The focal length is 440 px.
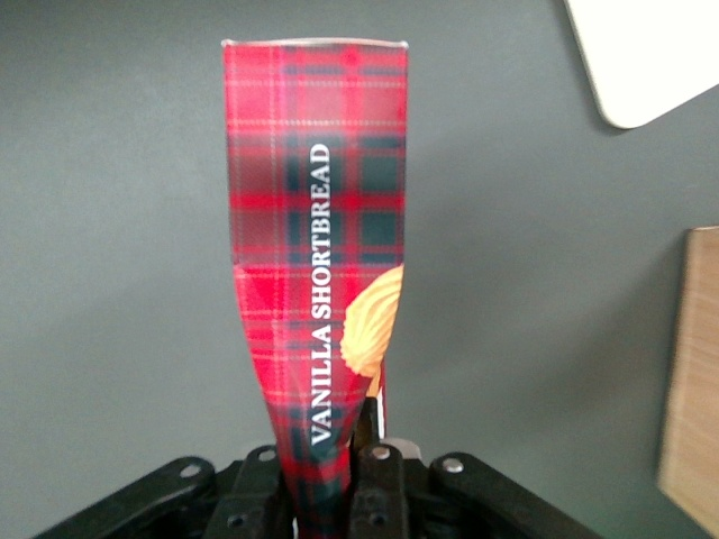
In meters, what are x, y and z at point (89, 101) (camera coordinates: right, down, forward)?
(-0.241, -0.154, 0.382)

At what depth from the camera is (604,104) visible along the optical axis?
0.44 m

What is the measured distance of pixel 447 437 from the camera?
52.0 centimetres

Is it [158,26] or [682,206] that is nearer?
[158,26]

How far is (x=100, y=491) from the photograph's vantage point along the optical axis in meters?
0.47

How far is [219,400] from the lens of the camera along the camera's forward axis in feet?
1.53

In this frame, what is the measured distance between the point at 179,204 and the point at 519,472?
50.8cm

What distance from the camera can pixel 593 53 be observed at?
430mm

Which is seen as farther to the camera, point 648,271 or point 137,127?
point 648,271

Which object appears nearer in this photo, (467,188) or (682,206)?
(467,188)

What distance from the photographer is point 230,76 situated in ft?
0.31

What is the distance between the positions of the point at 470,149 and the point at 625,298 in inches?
10.29

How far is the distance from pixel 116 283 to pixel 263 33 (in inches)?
10.78

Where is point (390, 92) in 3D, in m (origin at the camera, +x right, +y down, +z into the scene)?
(0.006, -0.042, 0.100)

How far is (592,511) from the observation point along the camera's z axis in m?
0.58

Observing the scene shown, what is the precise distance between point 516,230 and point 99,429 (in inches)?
19.31

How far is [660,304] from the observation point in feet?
1.70
